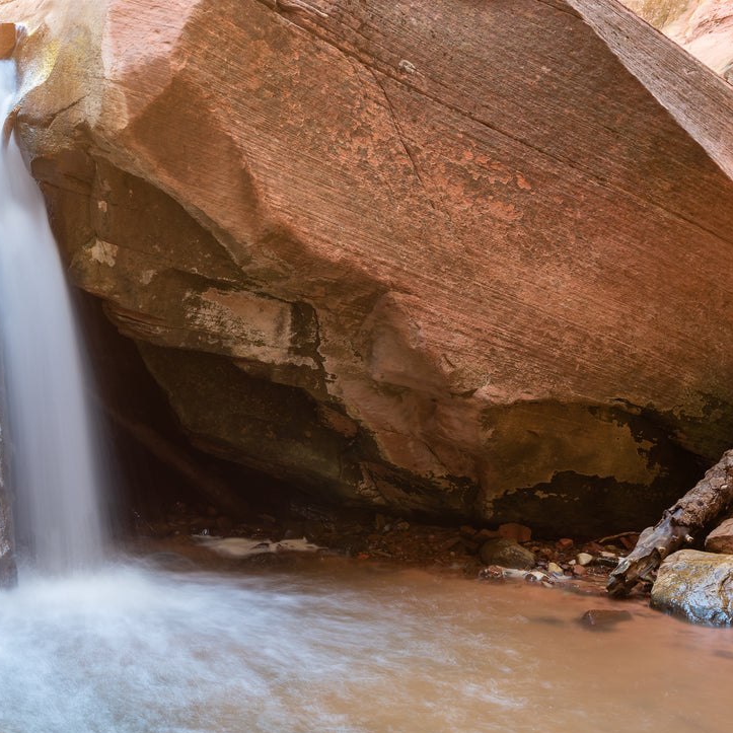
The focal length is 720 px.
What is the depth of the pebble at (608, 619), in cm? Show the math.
Opposite edges: (579, 618), (631, 618)
True size ≈ 26.2 cm
Apparent size = 631 - 579 = 52 px
Depth = focal length × true size / apparent size = 720 × 26.2 / 52 = 362.8 cm
